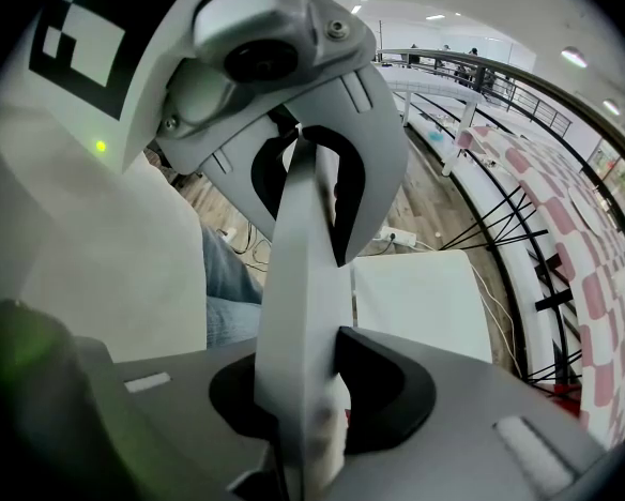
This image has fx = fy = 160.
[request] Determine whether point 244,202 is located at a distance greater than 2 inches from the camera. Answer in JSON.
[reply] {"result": true}
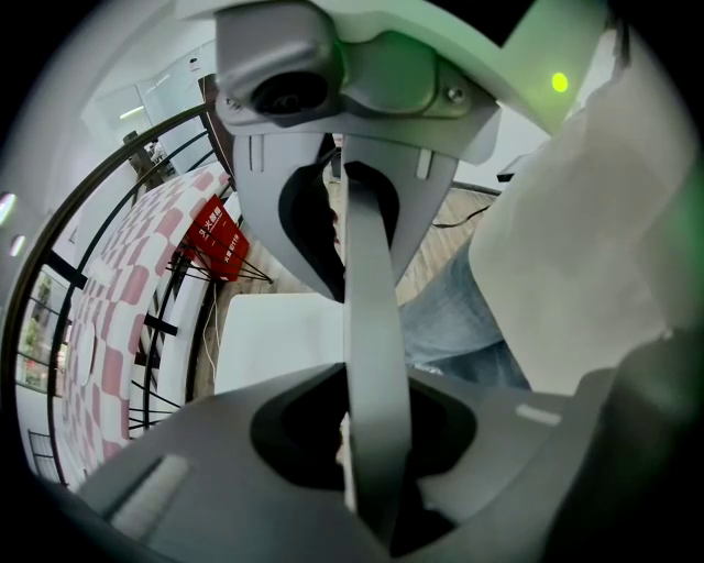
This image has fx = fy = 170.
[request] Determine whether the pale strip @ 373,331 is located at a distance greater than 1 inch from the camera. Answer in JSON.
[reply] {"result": true}
